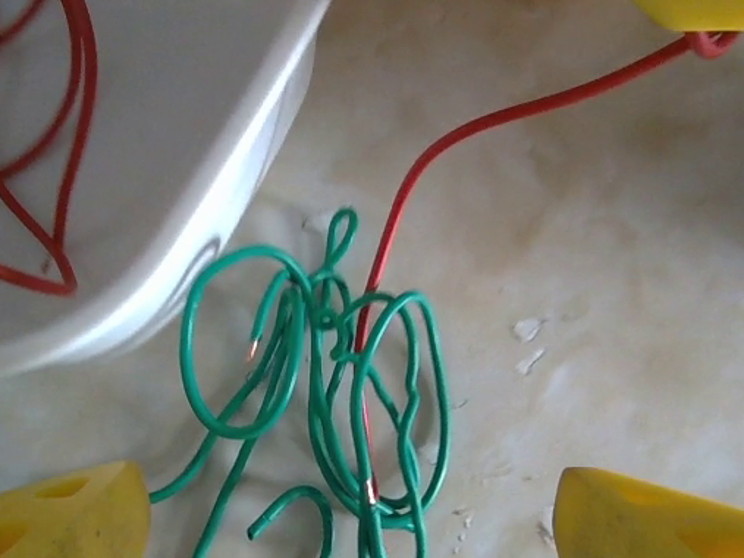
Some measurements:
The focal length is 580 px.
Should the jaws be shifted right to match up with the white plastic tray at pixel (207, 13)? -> No.
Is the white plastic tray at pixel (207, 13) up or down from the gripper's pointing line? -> Up.
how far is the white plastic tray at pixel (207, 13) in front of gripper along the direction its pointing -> 14.9 cm.
